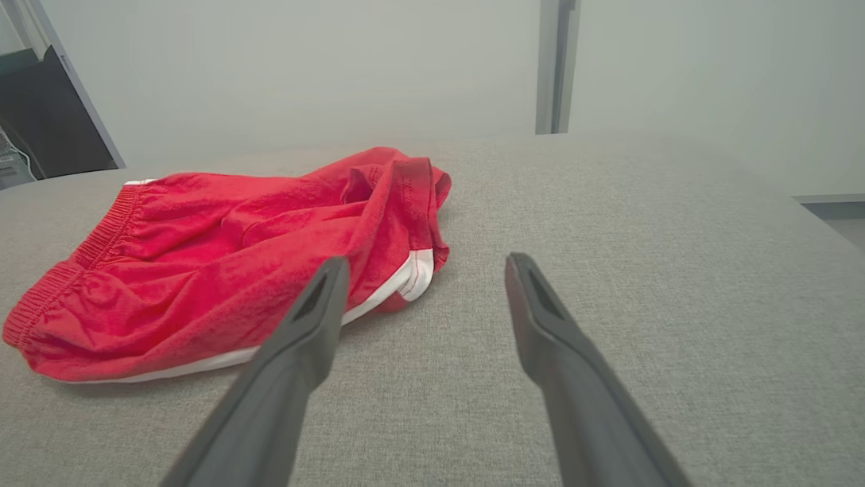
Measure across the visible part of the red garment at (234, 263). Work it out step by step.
Actual size ≈ 26.2 cm
Edge pixels: (18, 303), (437, 227)
Size in pixels = √((437 - 18)² + (303 - 227)²) = 426 px
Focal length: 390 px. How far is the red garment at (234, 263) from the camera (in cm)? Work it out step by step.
Depth = focal length × actual size / size in pixels = 390 × 26.2 / 426 = 24.0 cm
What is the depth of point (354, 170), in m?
0.299
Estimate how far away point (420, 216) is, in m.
0.250
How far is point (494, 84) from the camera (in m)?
0.758
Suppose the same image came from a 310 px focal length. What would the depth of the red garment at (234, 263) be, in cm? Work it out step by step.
Depth = focal length × actual size / size in pixels = 310 × 26.2 / 426 = 19.1 cm
